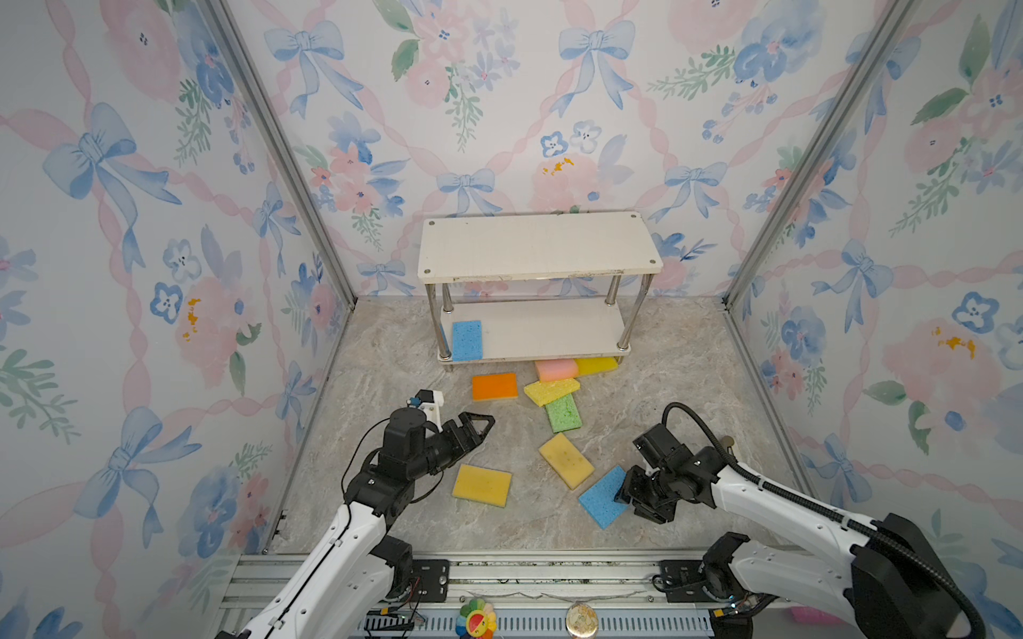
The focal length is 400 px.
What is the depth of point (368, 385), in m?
1.042
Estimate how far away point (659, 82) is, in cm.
82.0
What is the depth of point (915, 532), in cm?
43.4
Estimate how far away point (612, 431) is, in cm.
95.7
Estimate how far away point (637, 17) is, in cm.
73.4
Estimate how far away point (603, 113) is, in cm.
86.1
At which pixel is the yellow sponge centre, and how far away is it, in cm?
(565, 459), 89.3 cm
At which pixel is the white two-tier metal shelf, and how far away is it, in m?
(572, 243), 0.856 m
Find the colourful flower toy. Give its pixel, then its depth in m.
(477, 619), 0.703 m
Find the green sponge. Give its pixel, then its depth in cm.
(563, 414), 96.7 cm
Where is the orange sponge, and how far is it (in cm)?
(488, 386), 102.9 cm
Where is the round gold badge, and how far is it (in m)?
(582, 621), 0.712 m
